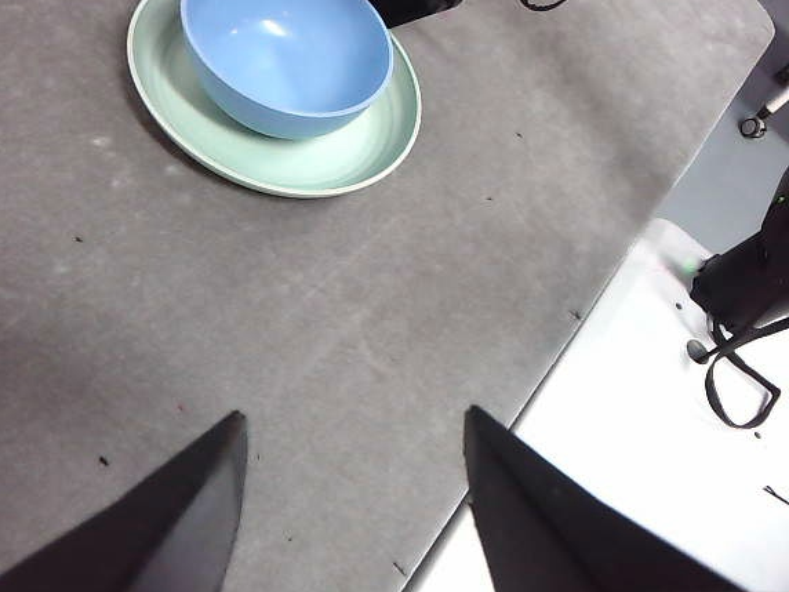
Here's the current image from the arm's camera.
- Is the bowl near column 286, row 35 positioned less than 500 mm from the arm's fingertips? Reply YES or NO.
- YES
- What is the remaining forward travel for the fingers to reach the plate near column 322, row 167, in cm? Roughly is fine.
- Around 32 cm to go.
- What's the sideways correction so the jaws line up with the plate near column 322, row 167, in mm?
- 25 mm to the left, approximately.
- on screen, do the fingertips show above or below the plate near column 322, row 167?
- In the image, the fingertips are below the plate near column 322, row 167.
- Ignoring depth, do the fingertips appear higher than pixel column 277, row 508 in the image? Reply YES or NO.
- YES.
